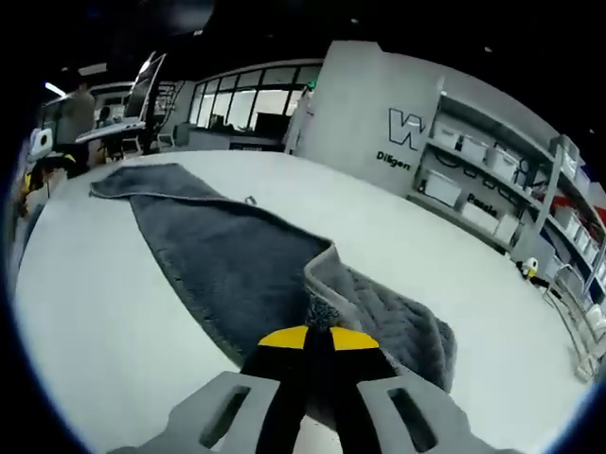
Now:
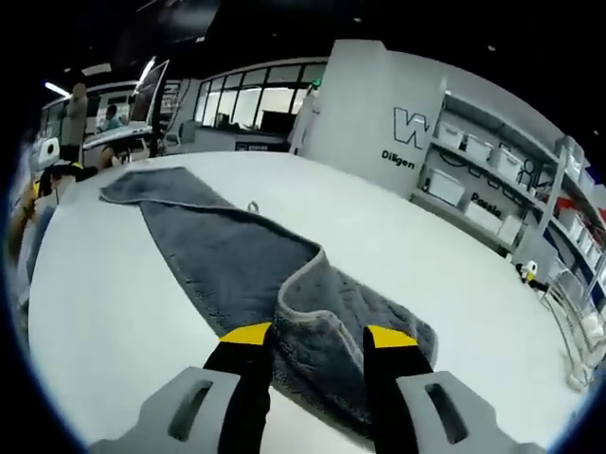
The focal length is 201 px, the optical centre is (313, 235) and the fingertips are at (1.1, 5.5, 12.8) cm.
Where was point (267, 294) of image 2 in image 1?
[273, 293]
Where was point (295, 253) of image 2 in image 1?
[301, 249]
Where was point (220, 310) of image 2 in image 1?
[215, 312]
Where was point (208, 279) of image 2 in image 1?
[203, 276]
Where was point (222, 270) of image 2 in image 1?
[218, 265]
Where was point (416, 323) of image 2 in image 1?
[434, 321]
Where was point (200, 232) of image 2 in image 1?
[193, 225]
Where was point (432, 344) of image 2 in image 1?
[451, 342]
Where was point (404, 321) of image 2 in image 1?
[424, 318]
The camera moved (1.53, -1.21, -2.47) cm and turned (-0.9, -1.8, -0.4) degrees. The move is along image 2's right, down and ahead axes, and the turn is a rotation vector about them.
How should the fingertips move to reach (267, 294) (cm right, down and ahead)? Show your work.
In image 1: (273, 293)
Lens distortion: too large to triangulate
Depth ≈ 18.6 cm
Right of the camera ≈ -4.5 cm
Down from the camera ≈ 5.7 cm
Offset = (right, down, depth) - fingertips = (-4.5, 5.7, 18.6) - (1.1, 5.5, 12.8) = (-5.6, 0.2, 5.8) cm
Between the fingers? no
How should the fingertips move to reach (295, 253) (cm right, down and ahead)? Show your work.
In image 1: (301, 249)
Lens distortion: small
With the camera's turn undone = (301, 249) rotated by (0.9, 1.8, 0.4) degrees = (307, 246)
Parallax in x = 307 - 295 = 12 px
Pixels from centre = 307 - 313 = -6 px
Depth = (focal length * move right - pixels from centre * move ahead) / parallax = (201 * 1.53 - (-6) * (-2.47)) / 12 = (307.53 - 14.82) / 12 = 292.71 / 12 = 24.4 cm
Right of the camera = (x - centre x) * depth / focal length = (295 - 313) * 24.4 / 201 = -2.2 cm
Down from the camera = (y - centre y) * depth / focal length = (253 - 235) * 24.4 / 201 = 2.2 cm
Offset = (right, down, depth) - fingertips = (-2.2, 2.2, 24.4) - (1.1, 5.5, 12.8) = (-3.3, -3.3, 11.6) cm
Between the fingers? no
